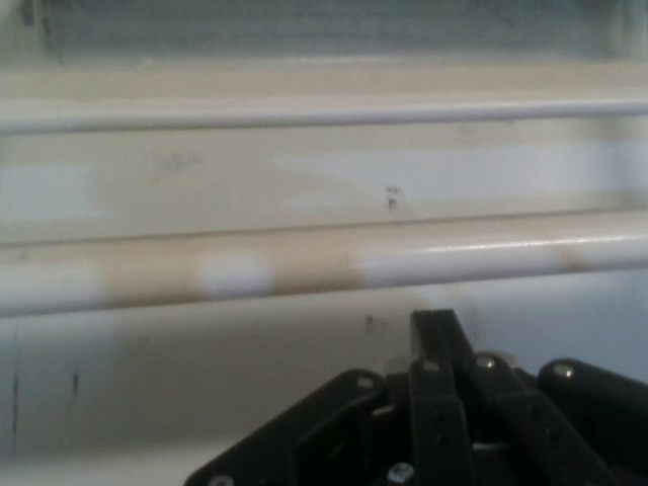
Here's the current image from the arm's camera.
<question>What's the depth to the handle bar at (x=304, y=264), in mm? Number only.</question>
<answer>172</answer>
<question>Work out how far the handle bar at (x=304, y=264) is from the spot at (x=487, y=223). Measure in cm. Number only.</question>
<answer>5.8</answer>
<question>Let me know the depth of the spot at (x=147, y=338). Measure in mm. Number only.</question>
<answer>295</answer>
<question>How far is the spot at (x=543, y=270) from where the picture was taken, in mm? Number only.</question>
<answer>187</answer>
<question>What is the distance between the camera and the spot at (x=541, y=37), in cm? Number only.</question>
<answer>43.1</answer>
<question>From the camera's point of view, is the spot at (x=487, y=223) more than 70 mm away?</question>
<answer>yep</answer>
